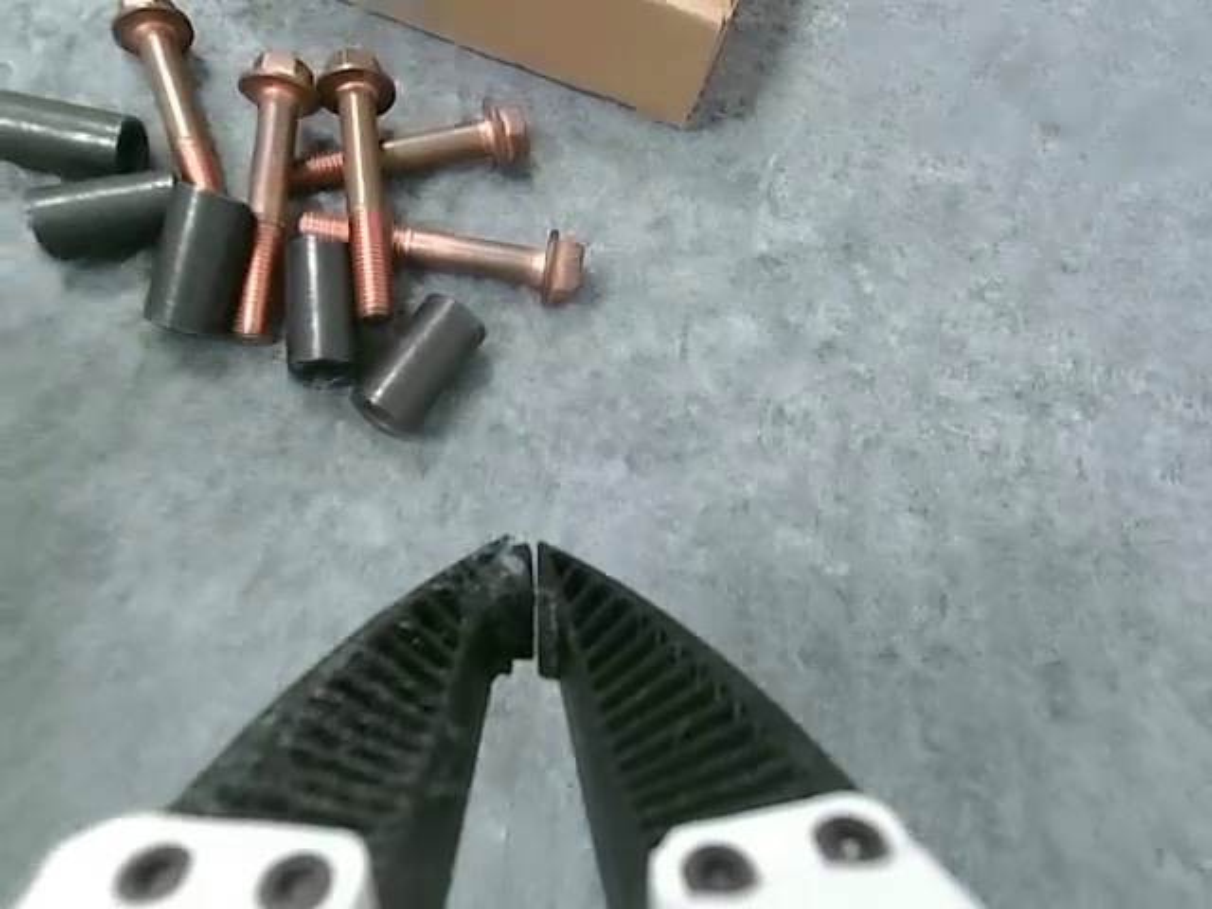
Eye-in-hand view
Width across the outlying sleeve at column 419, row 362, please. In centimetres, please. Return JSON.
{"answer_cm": 1.7}
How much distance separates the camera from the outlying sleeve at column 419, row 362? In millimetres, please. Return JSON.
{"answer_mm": 203}
